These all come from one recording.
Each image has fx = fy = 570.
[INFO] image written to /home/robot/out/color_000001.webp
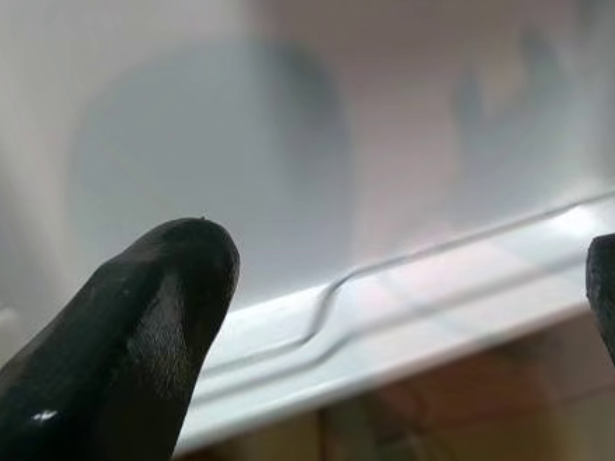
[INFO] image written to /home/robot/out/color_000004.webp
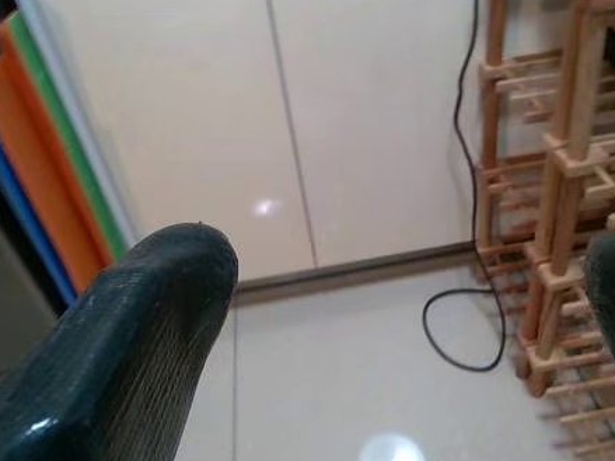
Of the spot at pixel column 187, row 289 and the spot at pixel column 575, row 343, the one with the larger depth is the spot at pixel column 575, row 343.
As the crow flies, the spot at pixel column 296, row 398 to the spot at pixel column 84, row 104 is 553 millimetres.
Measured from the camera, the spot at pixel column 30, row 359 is 67 millimetres away.
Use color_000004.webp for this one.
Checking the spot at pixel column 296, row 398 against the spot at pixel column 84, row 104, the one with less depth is the spot at pixel column 84, row 104.
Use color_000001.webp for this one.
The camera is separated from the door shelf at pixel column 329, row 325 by 260 millimetres.
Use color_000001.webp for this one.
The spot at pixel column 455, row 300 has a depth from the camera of 256 millimetres.
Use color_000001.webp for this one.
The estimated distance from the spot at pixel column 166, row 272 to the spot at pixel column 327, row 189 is 192 millimetres.
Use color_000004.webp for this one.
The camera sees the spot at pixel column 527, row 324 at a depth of 849 millimetres.
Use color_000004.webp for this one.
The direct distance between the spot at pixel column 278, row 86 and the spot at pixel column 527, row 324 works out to 514 millimetres.
